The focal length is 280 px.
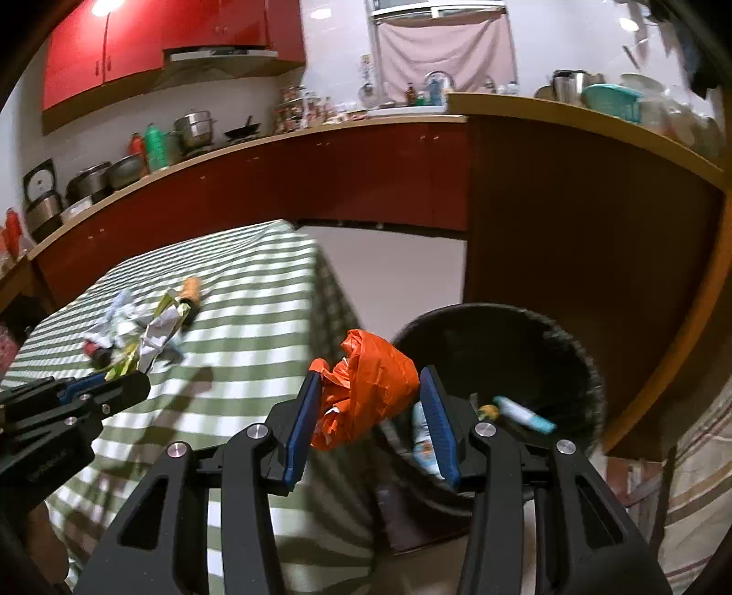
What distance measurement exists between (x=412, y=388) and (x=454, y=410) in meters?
0.035

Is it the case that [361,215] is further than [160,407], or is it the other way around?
[361,215]

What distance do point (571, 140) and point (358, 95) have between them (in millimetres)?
2034

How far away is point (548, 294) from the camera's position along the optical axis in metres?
0.477

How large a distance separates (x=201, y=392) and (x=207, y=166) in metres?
1.590

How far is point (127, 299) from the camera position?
0.270 metres

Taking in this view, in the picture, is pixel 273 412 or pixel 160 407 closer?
pixel 273 412

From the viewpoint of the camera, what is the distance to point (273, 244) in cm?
34.8

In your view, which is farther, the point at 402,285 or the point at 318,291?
the point at 402,285

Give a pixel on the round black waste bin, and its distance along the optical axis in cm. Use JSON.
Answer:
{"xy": [581, 361], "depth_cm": 22.0}

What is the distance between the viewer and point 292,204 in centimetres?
193.3

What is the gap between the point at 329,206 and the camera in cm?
188.9

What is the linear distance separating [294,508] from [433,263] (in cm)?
144.3

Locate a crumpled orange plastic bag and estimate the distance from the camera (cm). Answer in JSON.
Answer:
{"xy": [366, 384], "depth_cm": 11.1}

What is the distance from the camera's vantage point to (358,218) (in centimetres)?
185.3

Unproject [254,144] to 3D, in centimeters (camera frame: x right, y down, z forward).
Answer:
(-72.9, -103.5, 145.5)

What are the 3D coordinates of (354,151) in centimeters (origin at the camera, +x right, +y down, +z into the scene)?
(-9.3, -97.3, 154.9)

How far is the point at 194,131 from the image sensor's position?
1240mm

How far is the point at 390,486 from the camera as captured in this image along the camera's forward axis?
0.370m
